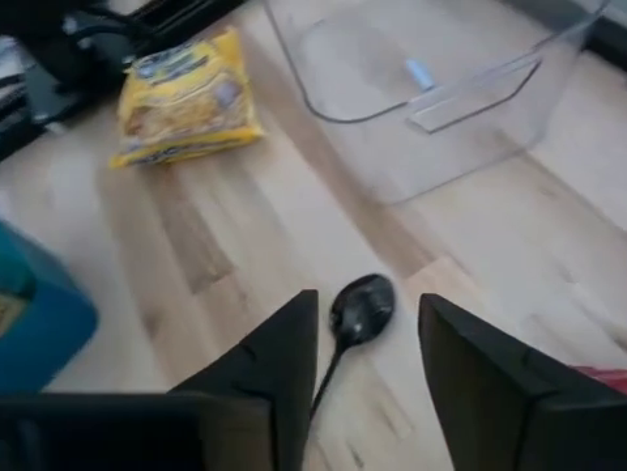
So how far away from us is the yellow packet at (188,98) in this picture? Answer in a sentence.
In this image, the depth of the yellow packet at (188,98) is roughly 36.2 cm.

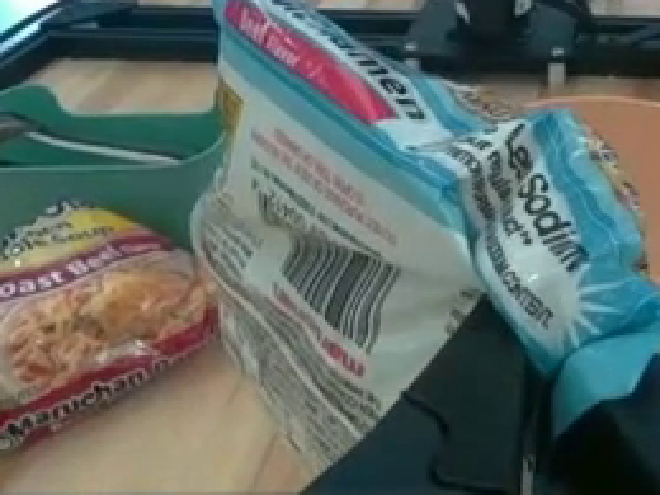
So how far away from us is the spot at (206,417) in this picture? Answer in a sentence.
In this image, the depth of the spot at (206,417) is roughly 36.2 cm.

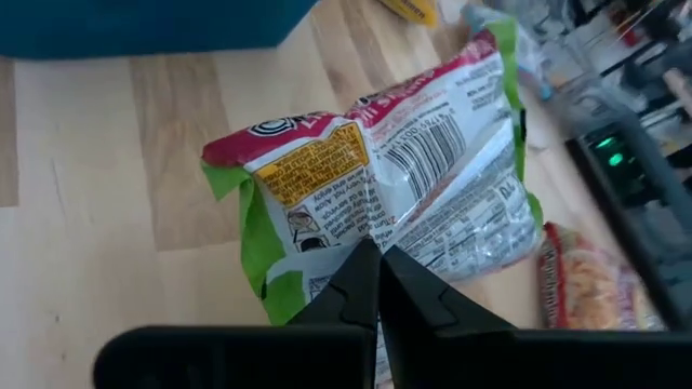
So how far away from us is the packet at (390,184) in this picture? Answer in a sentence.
In this image, the depth of the packet at (390,184) is roughly 10.7 cm.

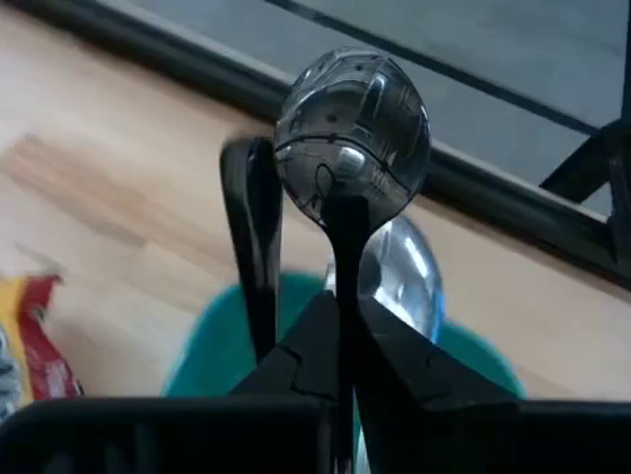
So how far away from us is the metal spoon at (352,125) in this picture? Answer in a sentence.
In this image, the depth of the metal spoon at (352,125) is roughly 10.1 cm.

